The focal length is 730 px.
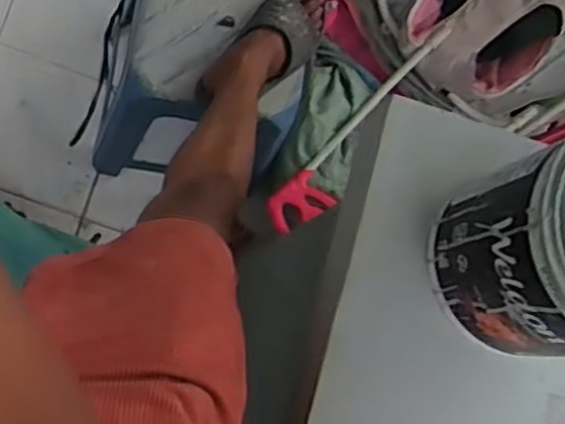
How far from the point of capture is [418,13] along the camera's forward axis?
1408mm

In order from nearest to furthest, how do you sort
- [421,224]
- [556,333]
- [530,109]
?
1. [556,333]
2. [421,224]
3. [530,109]

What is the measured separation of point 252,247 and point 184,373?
2.947 ft

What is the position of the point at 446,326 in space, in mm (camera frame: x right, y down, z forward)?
(148, 107, 710)

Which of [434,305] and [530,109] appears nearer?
[434,305]

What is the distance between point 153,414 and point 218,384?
0.284 ft

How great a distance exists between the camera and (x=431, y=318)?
2.366 feet

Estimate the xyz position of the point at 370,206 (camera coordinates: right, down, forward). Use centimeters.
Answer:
(7.8, -0.4, 69.9)

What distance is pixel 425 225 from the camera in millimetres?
701

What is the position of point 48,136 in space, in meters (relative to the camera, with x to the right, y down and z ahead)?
(-0.490, -0.159, 1.491)

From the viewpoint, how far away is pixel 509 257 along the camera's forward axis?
0.589 metres

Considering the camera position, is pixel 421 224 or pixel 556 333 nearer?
pixel 556 333

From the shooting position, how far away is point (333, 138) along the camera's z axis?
1.386 meters

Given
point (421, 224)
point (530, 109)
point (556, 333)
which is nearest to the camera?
point (556, 333)

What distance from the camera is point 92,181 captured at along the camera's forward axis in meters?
1.519

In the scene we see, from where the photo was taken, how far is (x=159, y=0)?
1.137 metres

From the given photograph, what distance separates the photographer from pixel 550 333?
59.1 centimetres

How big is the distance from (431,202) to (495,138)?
3.60 inches

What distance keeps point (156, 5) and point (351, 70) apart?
0.458 m

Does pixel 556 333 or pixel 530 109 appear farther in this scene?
pixel 530 109

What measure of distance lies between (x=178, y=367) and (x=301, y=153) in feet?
2.859

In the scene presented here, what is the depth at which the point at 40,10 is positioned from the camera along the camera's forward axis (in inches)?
62.58

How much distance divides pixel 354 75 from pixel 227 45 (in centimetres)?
35.6
